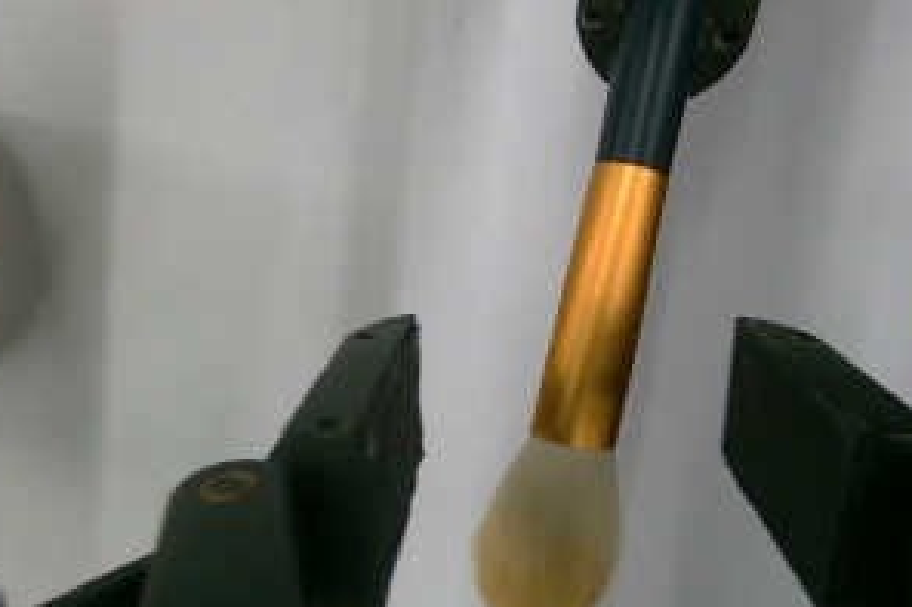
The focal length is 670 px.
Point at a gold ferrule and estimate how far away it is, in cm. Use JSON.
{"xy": [605, 288], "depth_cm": 10.4}
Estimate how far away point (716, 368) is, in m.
0.207
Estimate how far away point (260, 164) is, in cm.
19.3
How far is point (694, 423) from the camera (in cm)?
20.9
